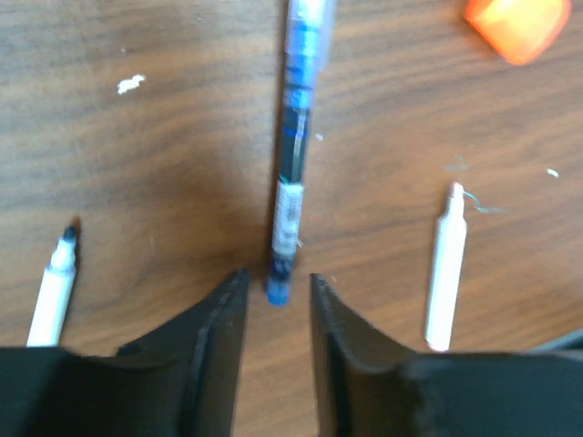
Q: what depth is the black-tipped white pen at (x=55, y=291) at
A) 0.12 m B) 0.04 m C) 0.07 m D) 0.03 m
A: A)
Q: I want the one farther from the camera, the spot at pixel (x=221, y=244) or the spot at pixel (x=101, y=61).
A) the spot at pixel (x=101, y=61) B) the spot at pixel (x=221, y=244)
A: B)
Q: Quick check: how far is the spot at pixel (x=294, y=123) from the orange cap at (x=516, y=27)?
A) 0.05 m B) 0.02 m C) 0.09 m D) 0.01 m
A: C)
Q: What's the range from the camera to the spot at pixel (x=214, y=292)?
A) 0.16 m B) 0.08 m C) 0.06 m D) 0.12 m
A: D)
Q: Between the spot at pixel (x=301, y=258) and the blue pen at (x=291, y=154), which is further from where the shot was taken?
A) the blue pen at (x=291, y=154) B) the spot at pixel (x=301, y=258)
A: B)
Q: Depth of the orange cap at (x=516, y=27) from the viewer?
A) 0.09 m B) 0.19 m C) 0.13 m
A: C)
